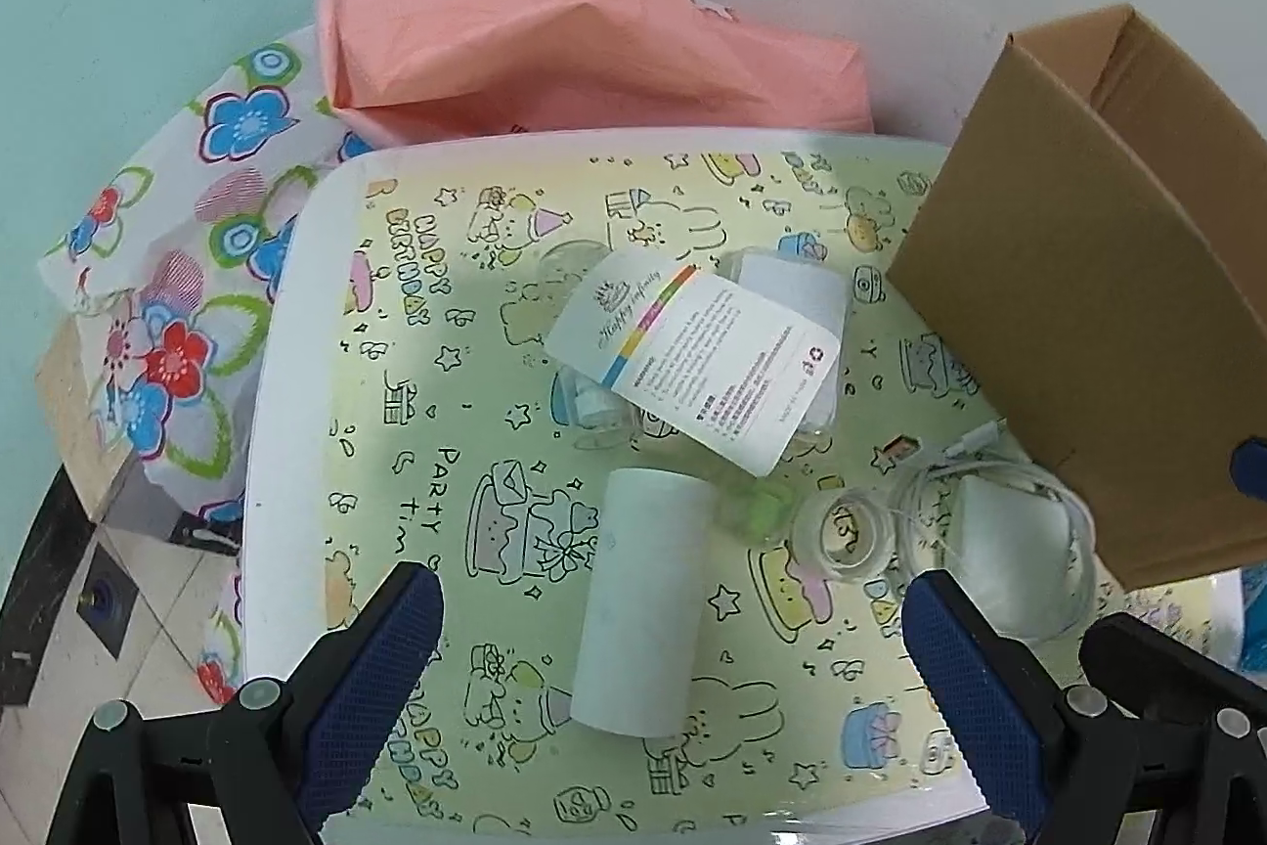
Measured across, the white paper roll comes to 4.8 cm.
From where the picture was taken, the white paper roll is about 23.9 cm away.
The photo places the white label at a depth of 24.6 cm.
